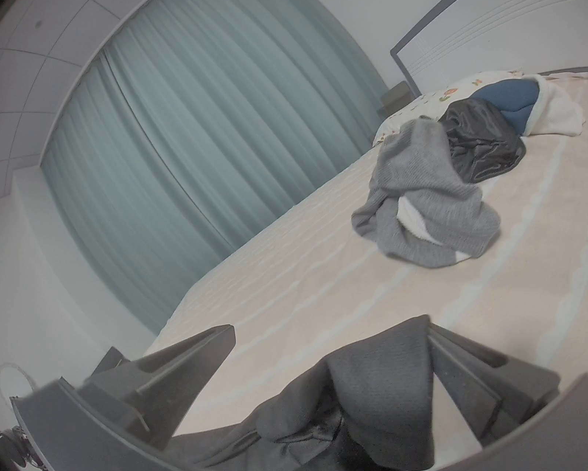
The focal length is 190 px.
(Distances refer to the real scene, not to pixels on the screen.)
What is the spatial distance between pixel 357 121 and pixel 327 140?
30.6 cm

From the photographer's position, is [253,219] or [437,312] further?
[253,219]

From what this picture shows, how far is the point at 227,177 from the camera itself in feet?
4.29

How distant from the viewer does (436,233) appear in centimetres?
15.9

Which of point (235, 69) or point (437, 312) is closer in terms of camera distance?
point (437, 312)

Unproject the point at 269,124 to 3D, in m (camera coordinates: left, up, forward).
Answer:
(0.184, 0.757, 1.194)

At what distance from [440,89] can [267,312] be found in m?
1.27

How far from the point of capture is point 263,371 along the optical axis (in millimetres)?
208

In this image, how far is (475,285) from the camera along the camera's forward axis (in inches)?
4.58

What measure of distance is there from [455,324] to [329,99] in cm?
148.5

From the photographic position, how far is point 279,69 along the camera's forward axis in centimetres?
106.5

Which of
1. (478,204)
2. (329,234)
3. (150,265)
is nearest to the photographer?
(478,204)

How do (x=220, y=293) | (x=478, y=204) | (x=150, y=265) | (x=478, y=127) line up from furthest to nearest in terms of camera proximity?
(x=150, y=265)
(x=220, y=293)
(x=478, y=127)
(x=478, y=204)

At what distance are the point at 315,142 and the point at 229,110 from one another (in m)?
0.65

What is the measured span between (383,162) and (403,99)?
1.21 m

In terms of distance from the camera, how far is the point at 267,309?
33.0 centimetres

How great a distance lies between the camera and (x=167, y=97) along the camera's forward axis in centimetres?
110.2

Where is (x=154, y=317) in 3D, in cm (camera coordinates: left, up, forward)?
(156.5, -90.0, 178.3)

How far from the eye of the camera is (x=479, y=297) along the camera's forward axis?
10.6 cm

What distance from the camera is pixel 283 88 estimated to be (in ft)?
3.65

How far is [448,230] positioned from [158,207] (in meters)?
1.76

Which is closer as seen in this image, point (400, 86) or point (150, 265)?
point (400, 86)

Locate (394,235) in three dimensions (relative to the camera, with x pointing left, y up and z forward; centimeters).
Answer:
(-11.8, -0.1, 20.5)
